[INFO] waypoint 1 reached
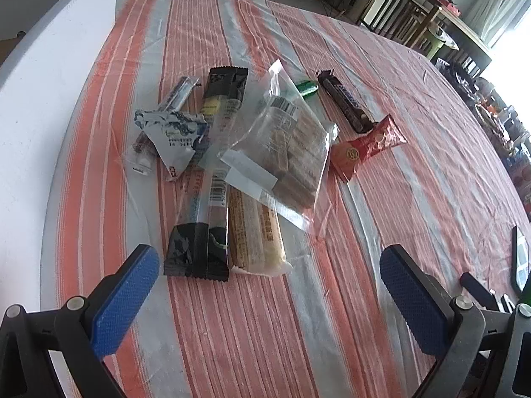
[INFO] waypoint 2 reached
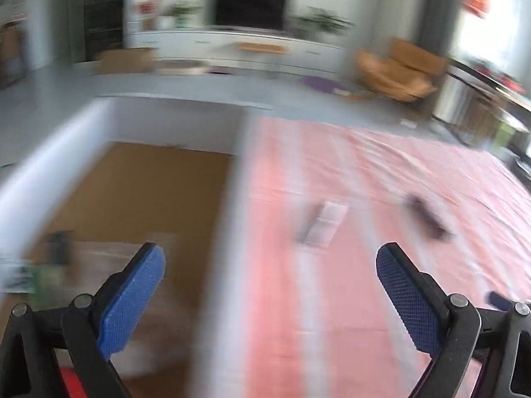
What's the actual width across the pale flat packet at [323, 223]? 3.7cm
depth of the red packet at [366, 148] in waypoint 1 About 26.2cm.
